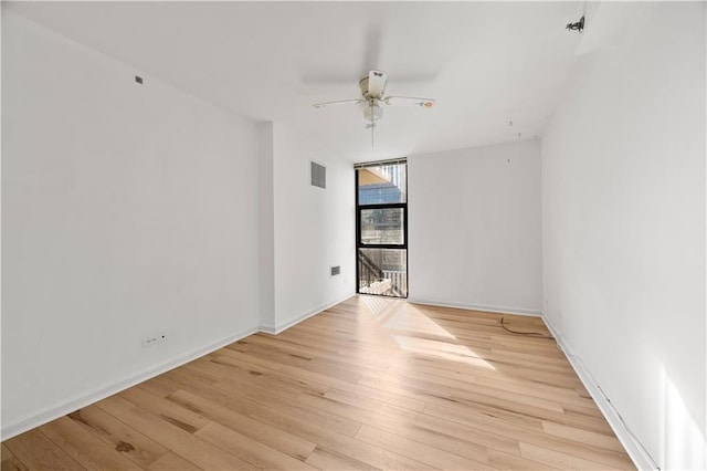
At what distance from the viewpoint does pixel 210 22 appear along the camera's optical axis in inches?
67.6

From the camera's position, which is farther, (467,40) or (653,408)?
(467,40)

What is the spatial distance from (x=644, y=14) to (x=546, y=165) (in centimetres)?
250

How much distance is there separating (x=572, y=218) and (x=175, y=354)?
3693 millimetres

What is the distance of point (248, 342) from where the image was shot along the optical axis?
10.00 feet

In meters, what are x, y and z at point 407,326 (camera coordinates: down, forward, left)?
(1.15, 3.56, -0.67)

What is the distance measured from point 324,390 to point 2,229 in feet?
7.22

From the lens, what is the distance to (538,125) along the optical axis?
135 inches

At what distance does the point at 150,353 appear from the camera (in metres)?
2.33

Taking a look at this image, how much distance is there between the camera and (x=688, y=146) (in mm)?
1074

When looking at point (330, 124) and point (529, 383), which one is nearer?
point (529, 383)

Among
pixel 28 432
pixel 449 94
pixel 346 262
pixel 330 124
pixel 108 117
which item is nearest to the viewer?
pixel 28 432

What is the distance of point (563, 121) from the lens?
8.79 ft

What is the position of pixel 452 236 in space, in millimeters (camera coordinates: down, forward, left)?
(9, 4488, -1568)

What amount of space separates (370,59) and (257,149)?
185 centimetres

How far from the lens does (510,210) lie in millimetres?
4121

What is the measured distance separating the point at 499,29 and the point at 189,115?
102 inches

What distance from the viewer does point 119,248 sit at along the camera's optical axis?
2.12 m

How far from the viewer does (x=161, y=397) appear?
2033mm

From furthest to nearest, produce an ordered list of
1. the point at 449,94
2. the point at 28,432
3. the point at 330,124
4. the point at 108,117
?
the point at 330,124 → the point at 449,94 → the point at 108,117 → the point at 28,432

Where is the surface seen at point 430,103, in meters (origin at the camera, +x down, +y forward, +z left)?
(-1.10, 2.35, -0.64)

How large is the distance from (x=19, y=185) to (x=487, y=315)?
187 inches

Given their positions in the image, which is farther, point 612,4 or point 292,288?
point 292,288
